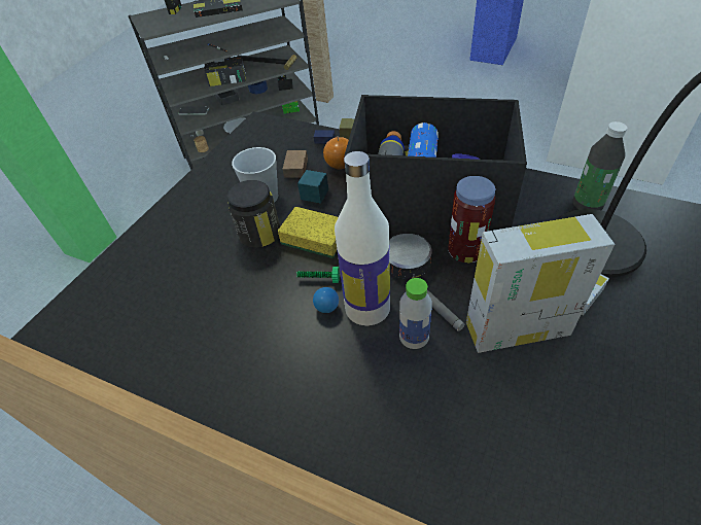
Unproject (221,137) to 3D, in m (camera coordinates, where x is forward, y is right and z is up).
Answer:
(2.571, -0.678, 0.661)

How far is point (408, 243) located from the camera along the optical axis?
85.1 cm

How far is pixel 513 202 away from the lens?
827mm

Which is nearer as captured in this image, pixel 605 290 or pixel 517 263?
pixel 517 263

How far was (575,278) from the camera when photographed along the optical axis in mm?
629

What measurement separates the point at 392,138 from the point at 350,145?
11.8 centimetres

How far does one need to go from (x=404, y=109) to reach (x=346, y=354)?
49.8 centimetres

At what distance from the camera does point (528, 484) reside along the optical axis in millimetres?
602

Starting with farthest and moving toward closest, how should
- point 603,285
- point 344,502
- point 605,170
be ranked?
1. point 605,170
2. point 603,285
3. point 344,502

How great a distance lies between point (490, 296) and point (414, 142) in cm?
37.9

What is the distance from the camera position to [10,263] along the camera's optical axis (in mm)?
2277

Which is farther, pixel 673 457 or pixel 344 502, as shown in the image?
pixel 673 457

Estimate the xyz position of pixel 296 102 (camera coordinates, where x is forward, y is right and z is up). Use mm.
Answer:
(2713, -299, 899)

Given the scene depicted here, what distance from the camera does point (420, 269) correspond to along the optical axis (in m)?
0.825

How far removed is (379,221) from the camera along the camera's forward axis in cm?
64.3

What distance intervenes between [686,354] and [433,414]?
39.6 centimetres

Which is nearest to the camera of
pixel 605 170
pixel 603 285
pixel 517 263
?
pixel 517 263

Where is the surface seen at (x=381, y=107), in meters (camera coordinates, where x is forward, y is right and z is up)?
(0.949, 0.062, 0.307)

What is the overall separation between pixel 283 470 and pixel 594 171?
761 mm

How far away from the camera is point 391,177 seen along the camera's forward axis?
831mm

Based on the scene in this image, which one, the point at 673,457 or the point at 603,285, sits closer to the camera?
the point at 673,457

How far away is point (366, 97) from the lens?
36.92 inches

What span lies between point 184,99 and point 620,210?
1.972 meters
